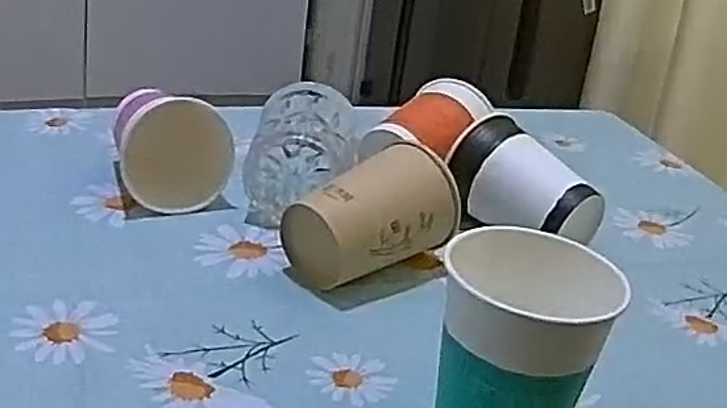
The real width of the brown paper cup located at 394,205 is roughly 5.7cm.
The brown paper cup located at 394,205 sits 45.1cm from the camera.
Tip to tip, the brown paper cup located at 394,205 measures about 10.4cm.
